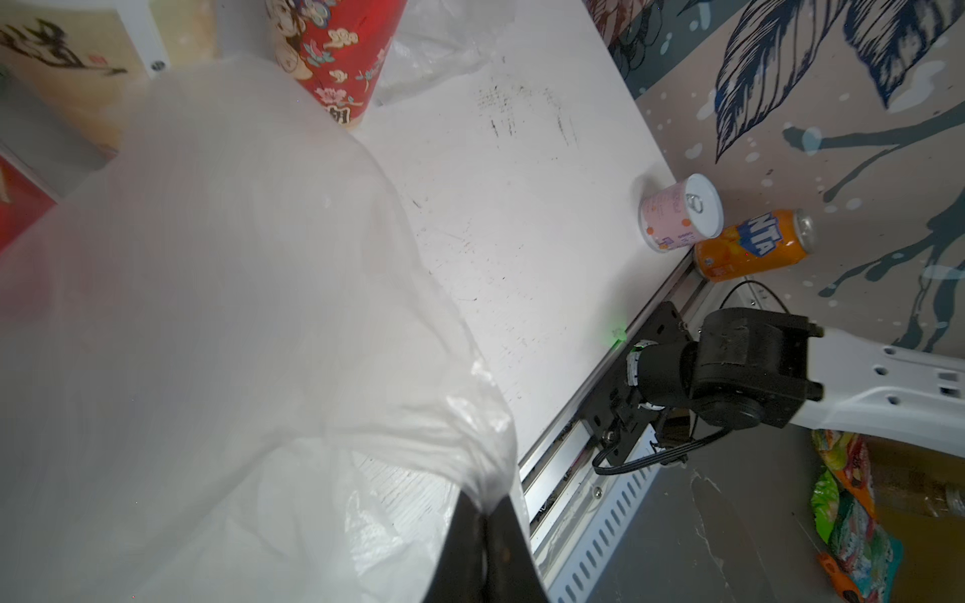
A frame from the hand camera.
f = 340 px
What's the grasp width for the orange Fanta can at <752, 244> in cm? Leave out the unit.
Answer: 6.4
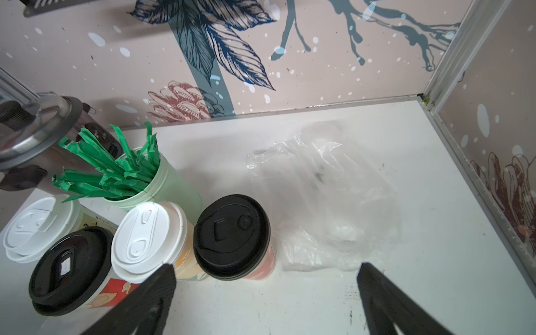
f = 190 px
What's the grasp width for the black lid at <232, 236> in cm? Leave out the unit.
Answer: 8.3
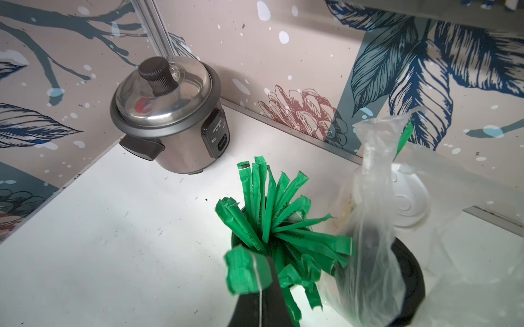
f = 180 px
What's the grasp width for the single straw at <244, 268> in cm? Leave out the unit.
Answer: 1.9
